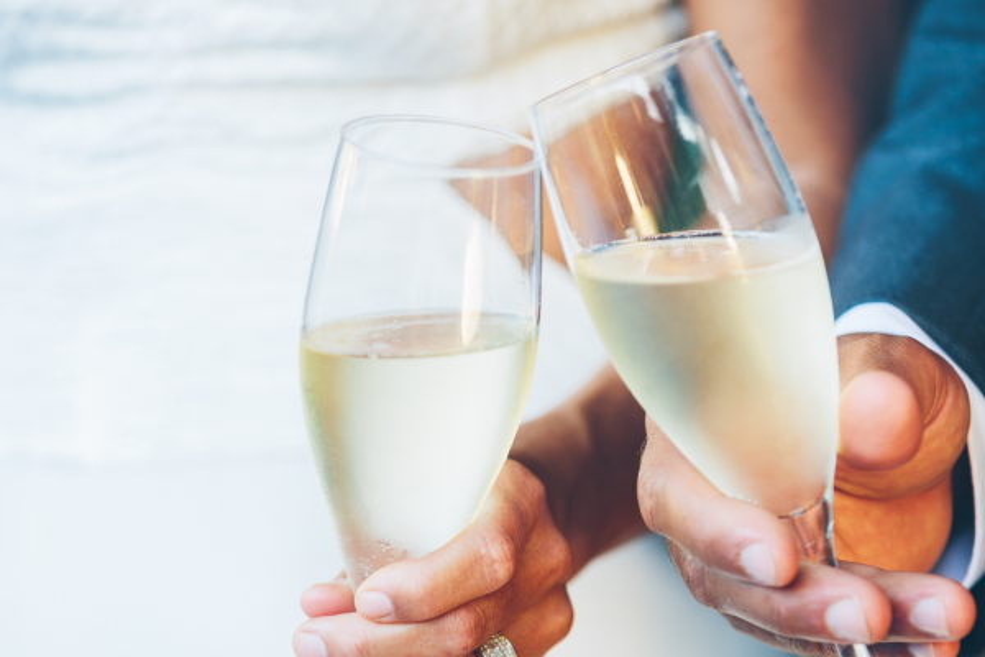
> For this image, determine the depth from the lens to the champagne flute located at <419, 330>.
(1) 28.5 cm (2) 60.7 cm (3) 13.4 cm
(1)
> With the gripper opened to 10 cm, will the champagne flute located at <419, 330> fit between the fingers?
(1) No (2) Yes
(2)
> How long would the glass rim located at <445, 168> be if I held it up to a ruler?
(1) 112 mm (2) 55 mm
(2)
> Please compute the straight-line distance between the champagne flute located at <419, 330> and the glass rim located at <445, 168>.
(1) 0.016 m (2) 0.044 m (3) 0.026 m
(2)
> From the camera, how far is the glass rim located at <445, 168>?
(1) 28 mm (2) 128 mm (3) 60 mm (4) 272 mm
(4)
